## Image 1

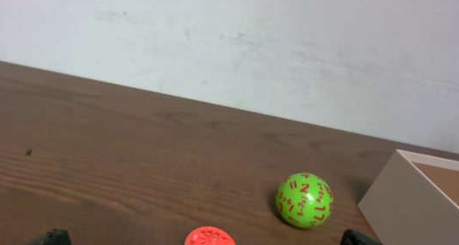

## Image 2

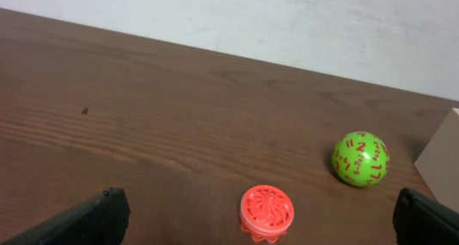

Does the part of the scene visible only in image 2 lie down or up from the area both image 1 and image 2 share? Down
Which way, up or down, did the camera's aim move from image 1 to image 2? Down
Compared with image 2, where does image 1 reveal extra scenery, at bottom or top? Top
